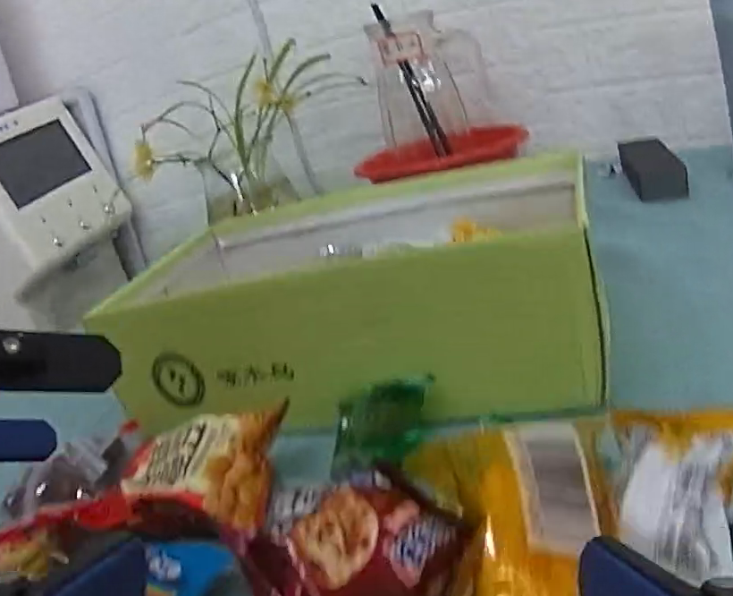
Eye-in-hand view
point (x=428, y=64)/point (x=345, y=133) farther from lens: Point (x=345, y=133).
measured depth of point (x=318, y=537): 20.0 centimeters.
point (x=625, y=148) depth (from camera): 66.5 centimeters.
